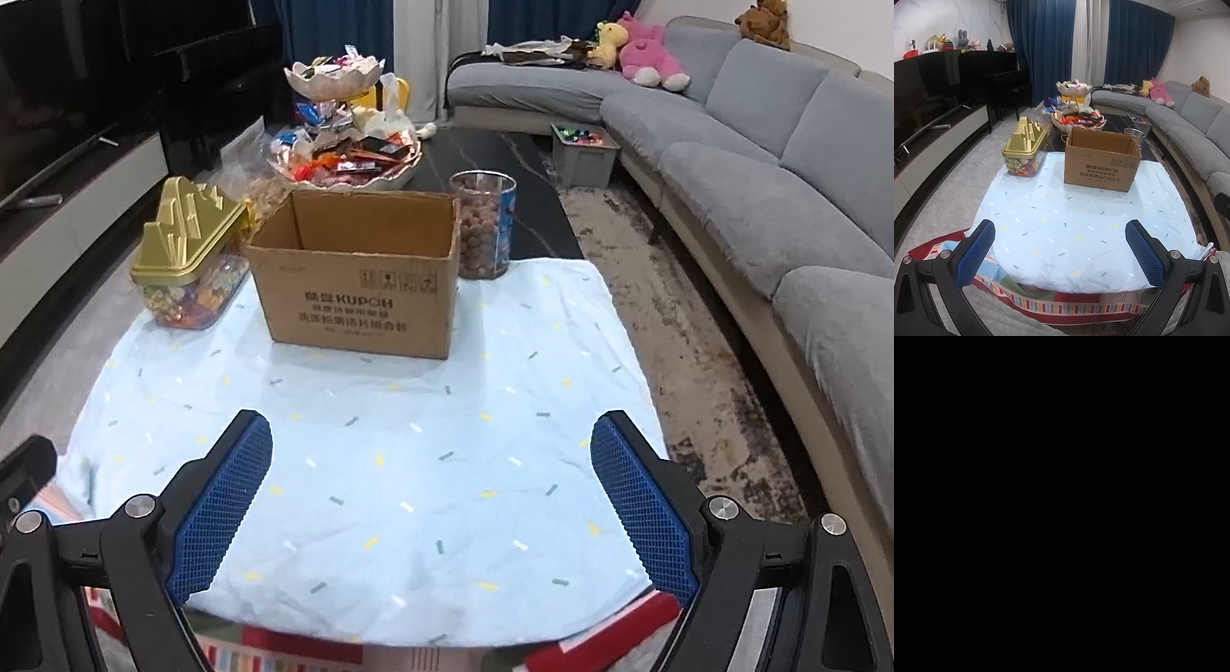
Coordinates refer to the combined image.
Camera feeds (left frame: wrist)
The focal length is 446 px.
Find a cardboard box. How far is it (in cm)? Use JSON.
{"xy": [357, 282], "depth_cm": 47.8}
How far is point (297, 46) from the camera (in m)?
2.459
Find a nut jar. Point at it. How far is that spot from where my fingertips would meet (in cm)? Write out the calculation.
Where the fingertips would meet: at (434, 410), depth: about 12.9 cm
Nut jar: at (485, 223), depth: about 62.5 cm
Ahead = object depth - fingertip depth = 62.5 - 12.9 = 49.6 cm
Right of the fingertips: about 7.5 cm
Down from the fingertips: about -12.6 cm
Distance = sqrt(ahead^2 + right^2 + down^2) = sqrt(49.6^2 + 7.5^2 + (-12.6)^2) = 51.7 cm
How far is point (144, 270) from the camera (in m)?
0.527
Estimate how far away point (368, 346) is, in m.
0.541
